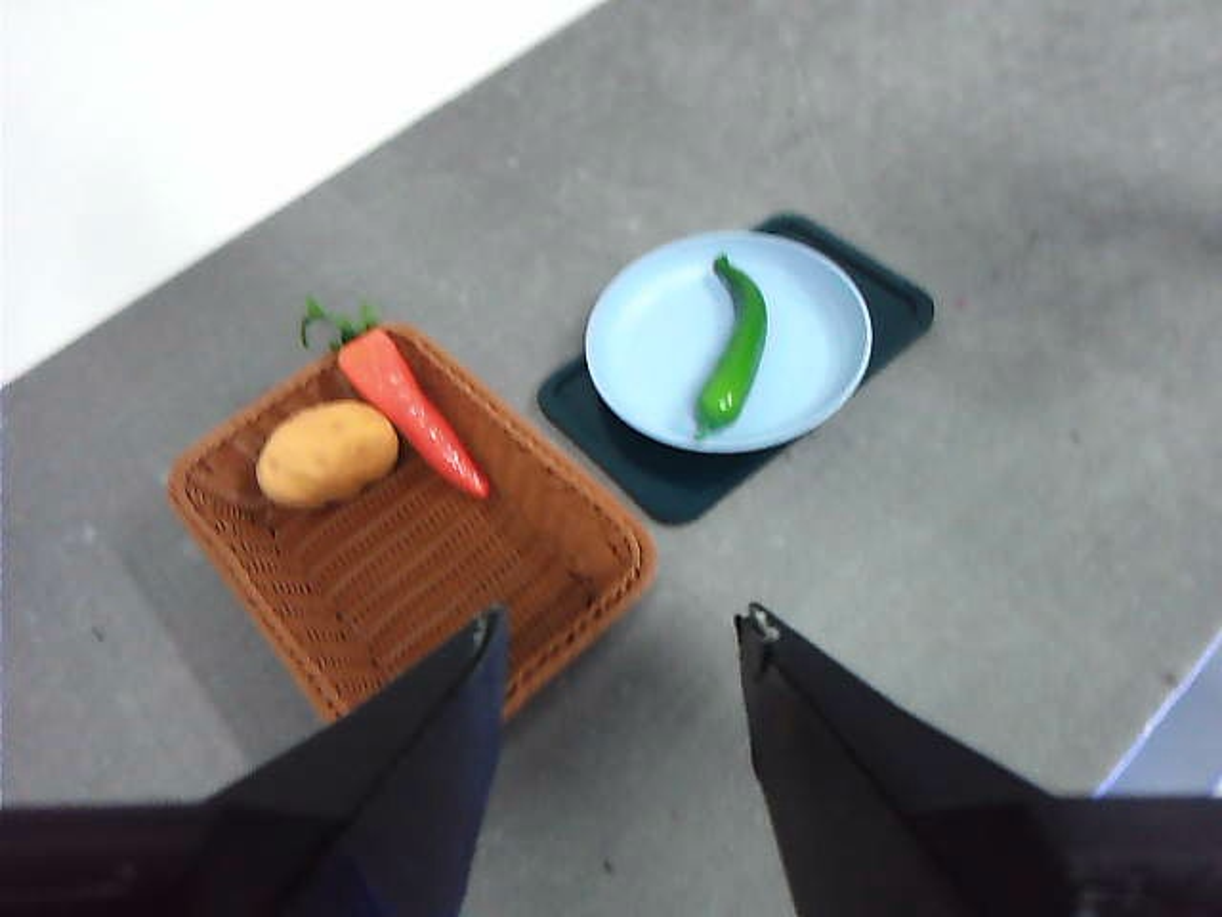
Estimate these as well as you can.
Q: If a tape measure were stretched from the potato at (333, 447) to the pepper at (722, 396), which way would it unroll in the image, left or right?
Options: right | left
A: right
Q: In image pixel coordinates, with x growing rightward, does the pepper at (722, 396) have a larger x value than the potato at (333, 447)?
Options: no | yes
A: yes
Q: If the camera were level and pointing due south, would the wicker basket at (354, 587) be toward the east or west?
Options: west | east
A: east
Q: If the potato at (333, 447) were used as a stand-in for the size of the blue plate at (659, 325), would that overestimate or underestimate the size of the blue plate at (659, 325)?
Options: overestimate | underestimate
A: underestimate
